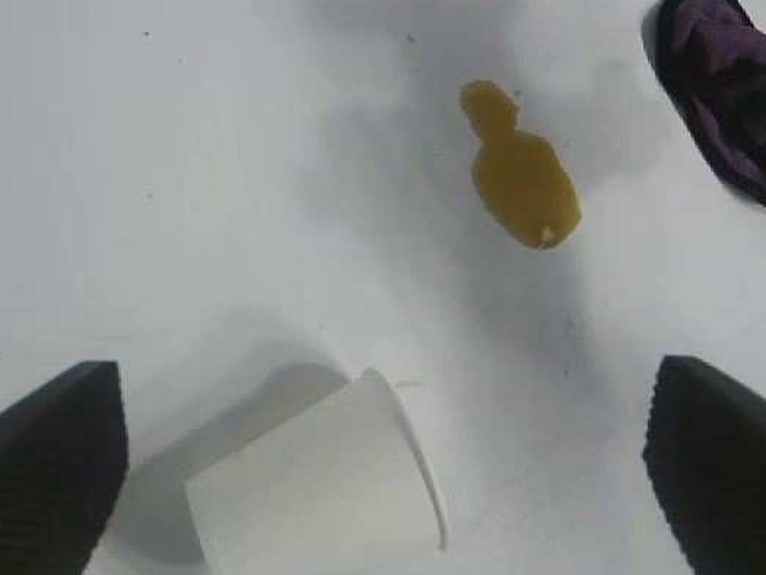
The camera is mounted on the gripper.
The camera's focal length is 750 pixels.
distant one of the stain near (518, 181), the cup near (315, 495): The stain.
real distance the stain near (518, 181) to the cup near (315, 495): 0.18 meters.
